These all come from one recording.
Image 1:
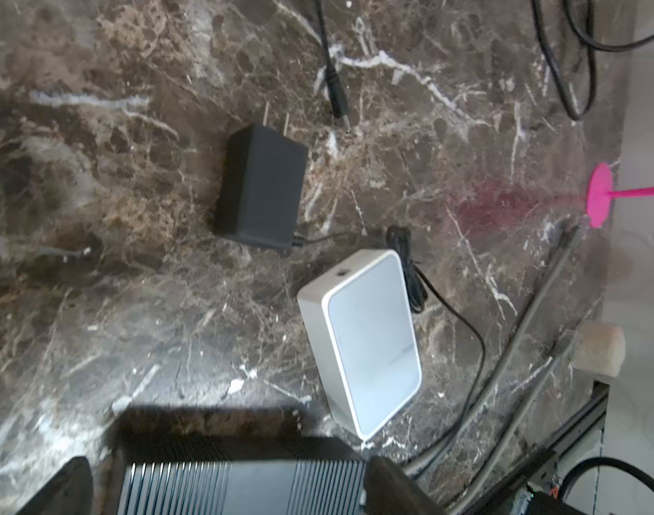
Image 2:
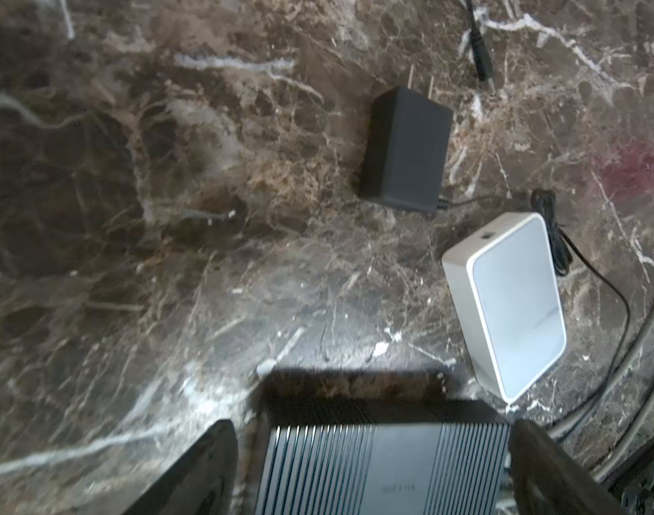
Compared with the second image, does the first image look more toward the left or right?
right
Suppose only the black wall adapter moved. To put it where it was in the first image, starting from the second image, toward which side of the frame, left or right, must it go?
left
